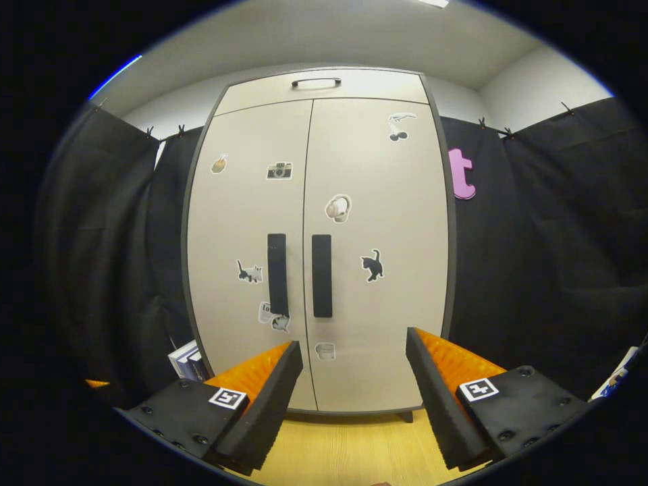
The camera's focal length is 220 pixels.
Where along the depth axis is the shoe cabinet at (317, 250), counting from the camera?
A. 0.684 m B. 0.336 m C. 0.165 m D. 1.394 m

B.

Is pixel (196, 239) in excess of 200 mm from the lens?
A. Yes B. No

A.

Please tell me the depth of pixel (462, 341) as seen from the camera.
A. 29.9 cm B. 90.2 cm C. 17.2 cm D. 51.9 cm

B.

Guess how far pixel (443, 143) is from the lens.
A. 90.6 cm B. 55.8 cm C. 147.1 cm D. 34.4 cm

D.

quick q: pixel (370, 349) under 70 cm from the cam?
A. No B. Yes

B.

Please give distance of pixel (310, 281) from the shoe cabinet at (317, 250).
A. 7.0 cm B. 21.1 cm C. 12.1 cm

A.

